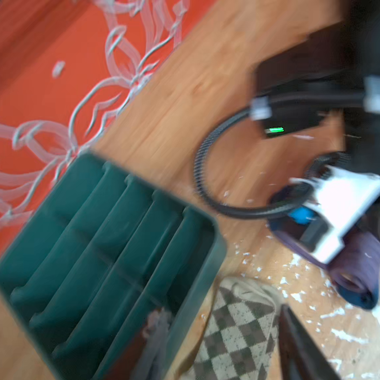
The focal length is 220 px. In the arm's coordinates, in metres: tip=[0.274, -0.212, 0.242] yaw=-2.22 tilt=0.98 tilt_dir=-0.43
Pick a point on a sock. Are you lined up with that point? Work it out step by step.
Sock: pixel (236, 339)
Spot straight below the gripper: (270, 314)
Offset right in the image: about -0.046 m
Offset up in the image: about -0.026 m
Image right, in the arm's axes = (cos(yaw), sin(yaw)) = (cos(-2.22), sin(-2.22)) = (-0.605, -0.797)
Image up, in the arm's axes = (-sin(yaw), cos(yaw)) = (0.797, -0.605)
Move = offset right * image right + offset up * image up = -0.046 * (-0.605, -0.797) + (-0.026) * (0.797, -0.605) = (0.007, 0.052) m
New position = tip + move = (0.274, -0.212) + (0.007, 0.052) = (0.281, -0.160) m
Length of the move = sqrt(0.007^2 + 0.052^2) = 0.052 m
Lined up (within 0.02 m)? 0.052 >= 0.02, so no
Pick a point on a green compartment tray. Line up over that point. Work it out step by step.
Green compartment tray: pixel (143, 186)
Spot straight below the gripper: (270, 314)
Offset right in the image: about -0.167 m
Offset up in the image: about 0.166 m
Image right, in the arm's axes = (cos(yaw), sin(yaw)) = (cos(-2.22), sin(-2.22)) = (-0.605, -0.797)
Image up, in the arm's axes = (-sin(yaw), cos(yaw)) = (0.797, -0.605)
Move = offset right * image right + offset up * image up = -0.167 * (-0.605, -0.797) + 0.166 * (0.797, -0.605) = (0.233, 0.033) m
New position = tip + move = (0.274, -0.212) + (0.233, 0.033) = (0.507, -0.179) m
Length of the move = sqrt(0.233^2 + 0.033^2) = 0.235 m
Already lined up (within 0.02 m)? 0.235 >= 0.02, so no
